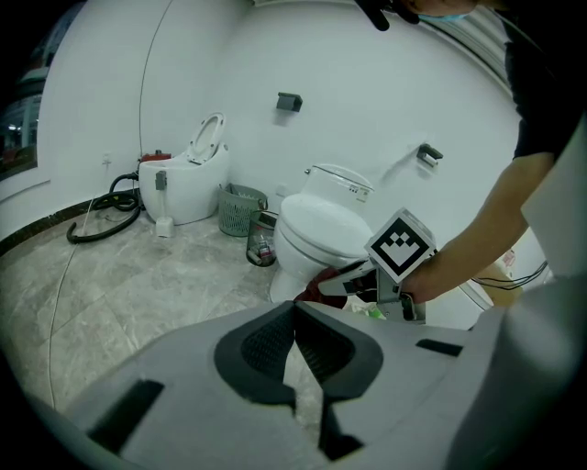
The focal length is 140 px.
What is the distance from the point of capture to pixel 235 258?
2.559ft

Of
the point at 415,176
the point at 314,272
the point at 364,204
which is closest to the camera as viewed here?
the point at 314,272

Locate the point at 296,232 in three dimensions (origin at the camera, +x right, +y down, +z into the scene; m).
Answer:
(0.008, -0.003, 0.306)

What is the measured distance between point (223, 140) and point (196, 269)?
48.43 inches

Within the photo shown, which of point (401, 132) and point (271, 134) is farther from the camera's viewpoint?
point (271, 134)

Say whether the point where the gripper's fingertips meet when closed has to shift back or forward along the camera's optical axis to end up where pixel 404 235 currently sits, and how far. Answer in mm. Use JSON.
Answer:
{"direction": "forward", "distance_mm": 29}

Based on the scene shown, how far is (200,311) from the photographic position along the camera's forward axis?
1.466 feet

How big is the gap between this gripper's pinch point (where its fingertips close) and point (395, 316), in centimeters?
17.1

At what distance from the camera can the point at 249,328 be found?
6.7 cm

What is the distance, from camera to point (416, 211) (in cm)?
87.8

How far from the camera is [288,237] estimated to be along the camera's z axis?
1.059 ft

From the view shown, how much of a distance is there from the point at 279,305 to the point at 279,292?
0.522 metres

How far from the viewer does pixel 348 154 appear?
91.0 centimetres

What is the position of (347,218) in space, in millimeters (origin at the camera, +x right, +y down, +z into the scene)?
(214, -64, 525)

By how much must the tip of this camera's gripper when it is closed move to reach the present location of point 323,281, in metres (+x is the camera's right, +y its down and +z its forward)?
(0.048, 0.034, 0.137)

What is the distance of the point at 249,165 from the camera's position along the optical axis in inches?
45.49

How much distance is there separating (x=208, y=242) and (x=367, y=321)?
3.099 ft

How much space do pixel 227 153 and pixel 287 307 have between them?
3.751 ft

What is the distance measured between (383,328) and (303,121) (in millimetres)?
1264

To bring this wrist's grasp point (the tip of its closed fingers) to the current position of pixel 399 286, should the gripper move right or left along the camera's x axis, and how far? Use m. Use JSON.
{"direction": "right", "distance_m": 0.124}

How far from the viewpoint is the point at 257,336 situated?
0.065m

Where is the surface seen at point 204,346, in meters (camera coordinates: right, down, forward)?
(-0.042, 0.053, 0.048)

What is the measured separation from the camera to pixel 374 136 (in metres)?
0.802

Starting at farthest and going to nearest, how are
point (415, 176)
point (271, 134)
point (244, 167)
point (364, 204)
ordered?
point (244, 167) > point (271, 134) > point (415, 176) > point (364, 204)

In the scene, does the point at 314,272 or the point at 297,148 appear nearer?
the point at 314,272

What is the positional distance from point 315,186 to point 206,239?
764 mm
